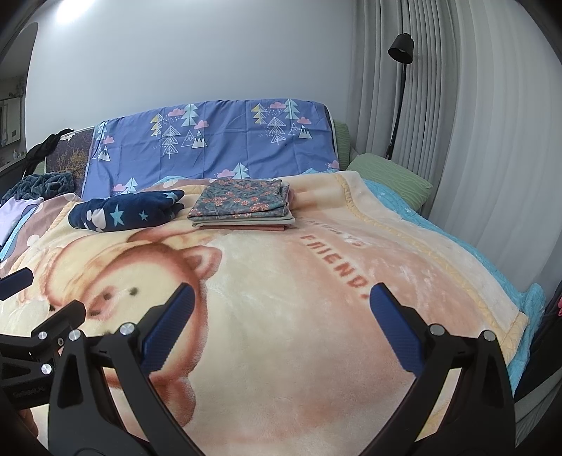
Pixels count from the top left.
Identify the one closer to the camera: pixel (x=397, y=287) or pixel (x=117, y=110).
A: pixel (x=397, y=287)
B: pixel (x=117, y=110)
Answer: A
Identify the one closer to the camera: pixel (x=367, y=114) or pixel (x=192, y=134).
A: pixel (x=192, y=134)
B: pixel (x=367, y=114)
Answer: A
Identify the one closer to the camera: pixel (x=352, y=378) or pixel (x=232, y=322).
A: pixel (x=232, y=322)
B: pixel (x=352, y=378)
Answer: B
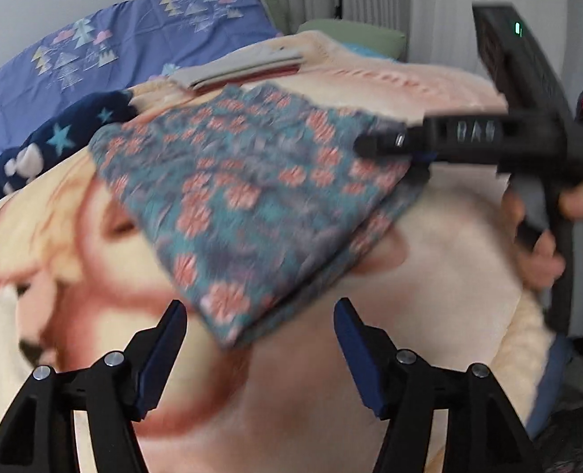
Identify the one closer to the camera: pixel (x=336, y=79) or pixel (x=184, y=356).
A: pixel (x=184, y=356)
B: pixel (x=336, y=79)
Answer: A
Identify the one closer to the camera: pixel (x=280, y=250) or pixel (x=65, y=205).
A: pixel (x=65, y=205)
B: pixel (x=280, y=250)
Answer: B
Identify the one closer to the camera: pixel (x=344, y=69) or pixel (x=331, y=238).
A: pixel (x=344, y=69)
B: pixel (x=331, y=238)
Answer: B
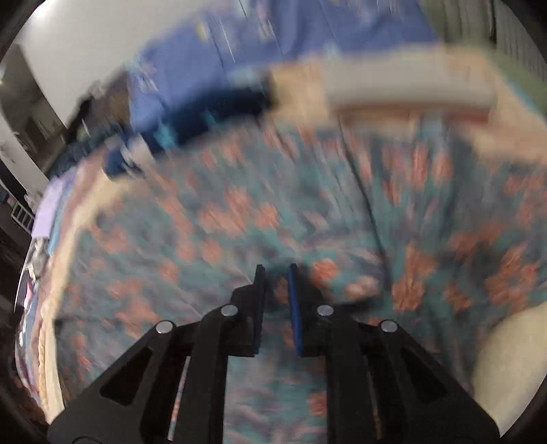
Identify the one closer to the camera: pixel (x=210, y=287) or pixel (x=346, y=116).
A: pixel (x=346, y=116)
B: pixel (x=210, y=287)
Answer: B
Identify the one closer to the camera: pixel (x=172, y=240) or pixel (x=351, y=257).
A: pixel (x=172, y=240)
B: pixel (x=351, y=257)
Answer: B
Identify the one closer to the camera: pixel (x=405, y=274) or pixel (x=315, y=83).
A: pixel (x=405, y=274)
B: pixel (x=315, y=83)
Answer: A
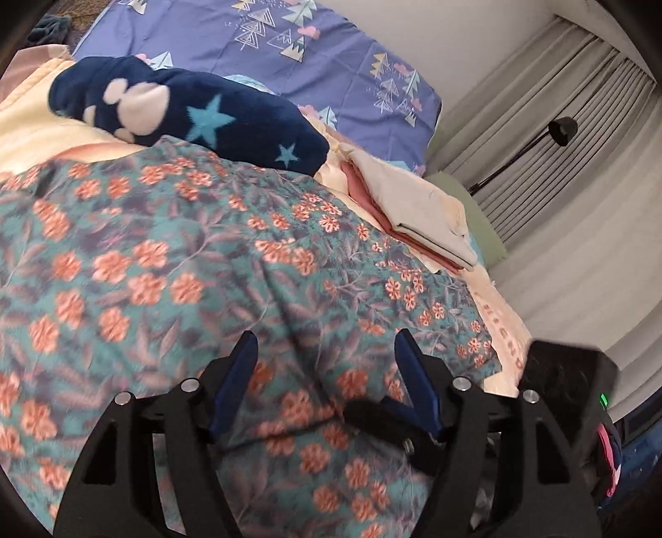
Identify the one closer to the camera: pixel (x=303, y=243) or pixel (x=533, y=280).
A: pixel (x=533, y=280)
B: pixel (x=303, y=243)
Answer: B
Identify the one closer to the camera: pixel (x=212, y=340) or pixel (x=290, y=306).
A: pixel (x=290, y=306)
B: pixel (x=212, y=340)
Answer: B
Identify the one closer to the camera: pixel (x=129, y=189) or pixel (x=264, y=459).
A: pixel (x=129, y=189)
B: pixel (x=264, y=459)
Answer: B
